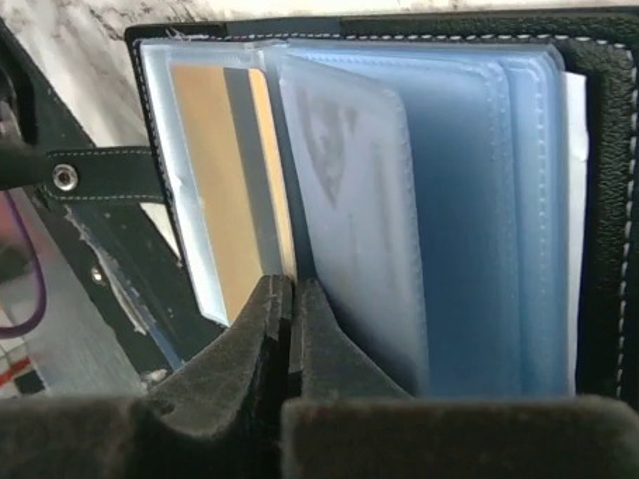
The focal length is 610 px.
(1) How far away from the viewer does the surface at <350, 3> sit? Reply in plain English.
Solution: The camera depth at the surface at <350, 3> is 11.3cm.
(2) Along the viewing direction, how far away is the surface at <282, 70>? Reply in plain English.
Solution: The camera is separated from the surface at <282, 70> by 12.9cm.
(3) How far off is the surface at <514, 195> from the surface at <194, 55>? Reply in plain English.
Solution: The surface at <194, 55> and the surface at <514, 195> are 9.8cm apart.
(4) Estimate how far the surface at <282, 70> lies from the surface at <350, 3> in the physical scene. Reply in plain English.
Solution: Measured in 3D, the distance from the surface at <350, 3> to the surface at <282, 70> is 2.2cm.
(5) Please report the distance between the lens and the surface at <194, 55>. Reply in plain English.
Solution: Measured from the camera, the surface at <194, 55> is 15.6cm away.
(6) Quick one: depth of the surface at <111, 318>? Reply in plain English.
Solution: The surface at <111, 318> appears at a camera distance of 33.4cm.
(7) Can you tell me whether the surface at <514, 195> or the surface at <82, 166> is closer to the camera? Reply in plain English.
Solution: Of the surface at <514, 195> and the surface at <82, 166>, the lower depth value goes to the surface at <514, 195>.
